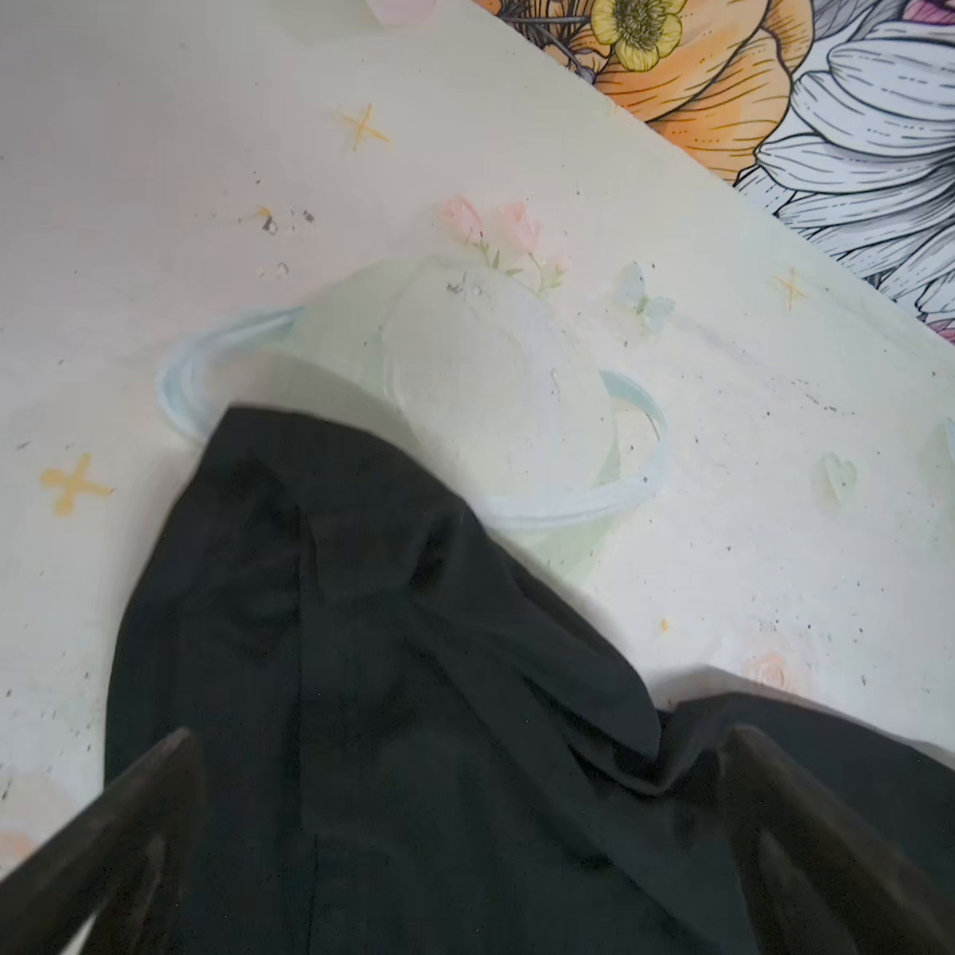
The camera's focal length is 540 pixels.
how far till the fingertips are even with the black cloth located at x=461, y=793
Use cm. 9.6
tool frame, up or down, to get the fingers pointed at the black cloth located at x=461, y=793 down
